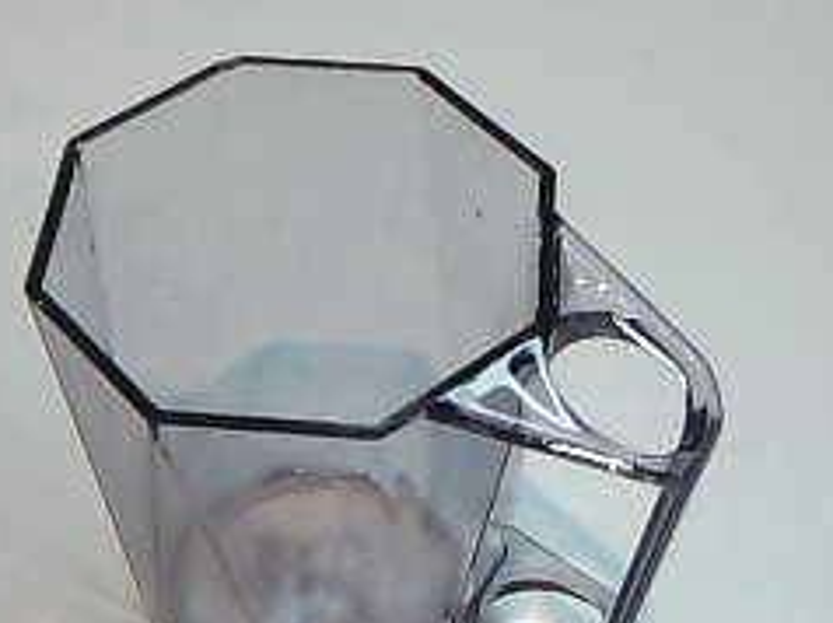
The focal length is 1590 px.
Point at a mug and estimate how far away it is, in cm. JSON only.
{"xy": [313, 285], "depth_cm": 28.8}
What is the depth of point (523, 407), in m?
0.222
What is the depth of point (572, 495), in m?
0.330
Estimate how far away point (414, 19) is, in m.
0.421
